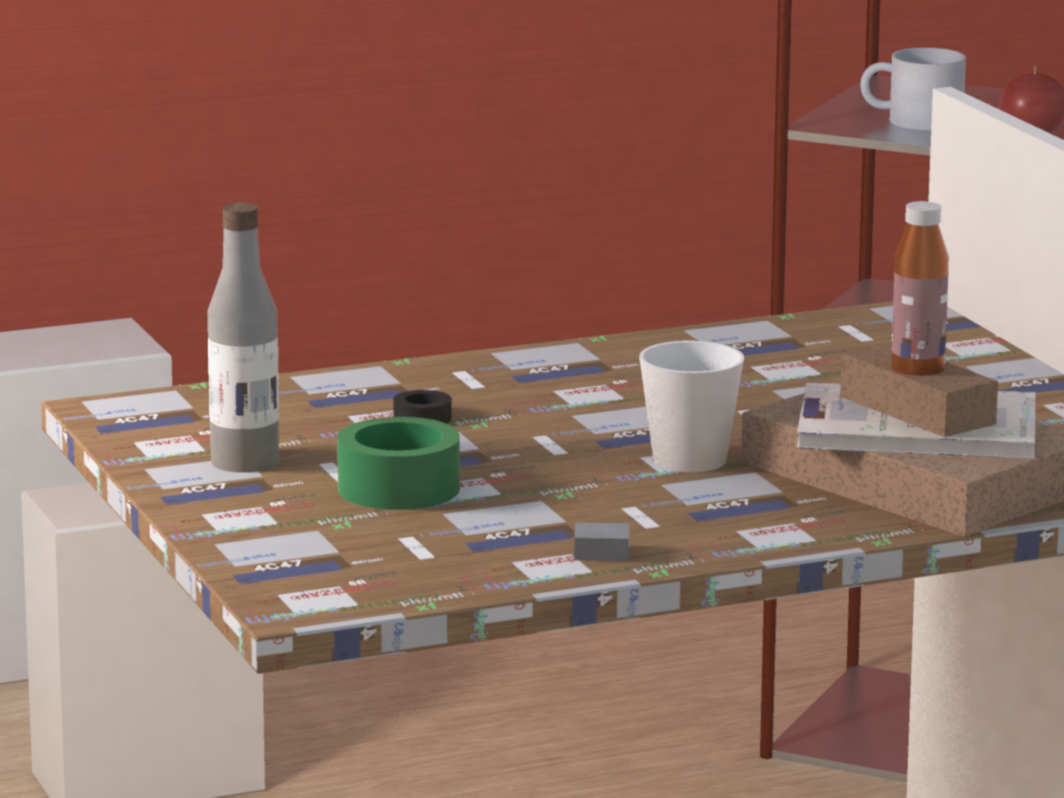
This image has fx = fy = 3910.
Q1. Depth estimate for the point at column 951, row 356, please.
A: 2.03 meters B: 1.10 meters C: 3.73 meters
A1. C

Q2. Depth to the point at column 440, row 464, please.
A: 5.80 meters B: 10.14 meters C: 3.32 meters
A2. C

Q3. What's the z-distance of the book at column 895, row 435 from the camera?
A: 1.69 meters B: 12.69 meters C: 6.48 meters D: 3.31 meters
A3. D

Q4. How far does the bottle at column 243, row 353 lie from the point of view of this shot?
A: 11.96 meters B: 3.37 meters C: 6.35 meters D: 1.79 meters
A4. B

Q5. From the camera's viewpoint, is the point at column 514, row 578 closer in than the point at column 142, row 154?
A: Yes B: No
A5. A

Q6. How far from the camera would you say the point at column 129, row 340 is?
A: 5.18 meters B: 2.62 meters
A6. A

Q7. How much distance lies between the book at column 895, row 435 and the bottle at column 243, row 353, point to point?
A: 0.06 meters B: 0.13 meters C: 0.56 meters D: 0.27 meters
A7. C

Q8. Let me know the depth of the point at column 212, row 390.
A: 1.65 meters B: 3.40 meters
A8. B

